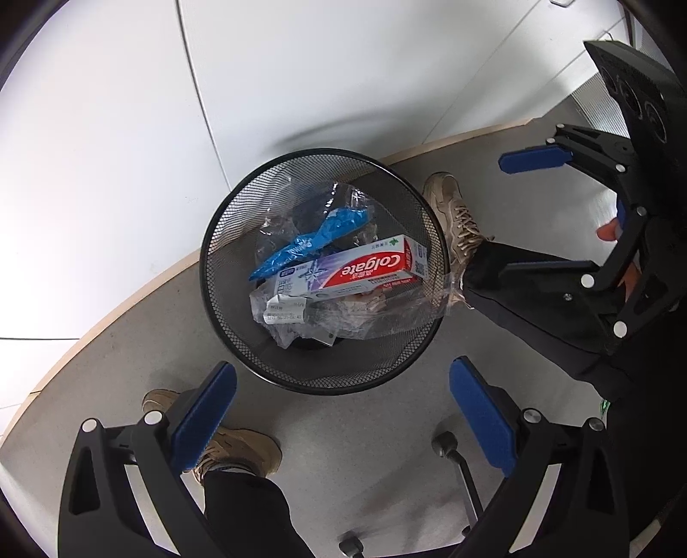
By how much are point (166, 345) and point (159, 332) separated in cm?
2.9

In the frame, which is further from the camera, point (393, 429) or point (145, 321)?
point (393, 429)

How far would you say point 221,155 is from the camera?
231 mm

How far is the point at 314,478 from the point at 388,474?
0.175 m

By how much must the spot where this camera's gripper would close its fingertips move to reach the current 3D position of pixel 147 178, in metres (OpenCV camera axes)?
(-0.191, -0.140, 0.061)

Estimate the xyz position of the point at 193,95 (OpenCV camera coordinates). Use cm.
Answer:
(-11.5, -14.6, 13.8)

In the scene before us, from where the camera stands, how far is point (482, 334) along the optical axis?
0.608 m

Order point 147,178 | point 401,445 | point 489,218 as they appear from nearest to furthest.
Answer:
point 147,178, point 401,445, point 489,218

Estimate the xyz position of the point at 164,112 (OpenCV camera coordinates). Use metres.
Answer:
(-0.138, -0.134, 0.136)

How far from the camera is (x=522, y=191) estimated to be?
71.0 cm

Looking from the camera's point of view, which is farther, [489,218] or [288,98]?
[489,218]

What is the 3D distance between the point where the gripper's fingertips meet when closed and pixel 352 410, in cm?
43.7

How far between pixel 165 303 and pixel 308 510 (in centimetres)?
56.1

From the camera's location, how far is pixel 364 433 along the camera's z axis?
506 mm

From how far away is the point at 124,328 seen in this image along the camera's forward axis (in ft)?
1.358

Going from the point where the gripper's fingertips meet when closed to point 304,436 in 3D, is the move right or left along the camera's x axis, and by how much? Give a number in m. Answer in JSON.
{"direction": "left", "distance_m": 0.080}

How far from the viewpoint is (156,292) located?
44.3 cm

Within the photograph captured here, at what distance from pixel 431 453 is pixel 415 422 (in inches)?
4.48

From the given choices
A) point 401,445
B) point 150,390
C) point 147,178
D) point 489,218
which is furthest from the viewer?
point 489,218

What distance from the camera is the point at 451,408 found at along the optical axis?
563mm

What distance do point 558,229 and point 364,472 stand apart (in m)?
1.023

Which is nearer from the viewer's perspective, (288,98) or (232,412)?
(288,98)

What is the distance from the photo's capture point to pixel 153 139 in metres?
0.153

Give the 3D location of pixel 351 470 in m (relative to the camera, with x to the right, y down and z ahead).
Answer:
(0.017, 0.409, 0.487)

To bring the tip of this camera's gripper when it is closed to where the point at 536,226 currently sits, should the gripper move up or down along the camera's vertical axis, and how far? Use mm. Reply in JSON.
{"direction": "up", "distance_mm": 235}

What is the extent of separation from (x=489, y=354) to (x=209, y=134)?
2.385ft

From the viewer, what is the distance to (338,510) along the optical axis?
466mm
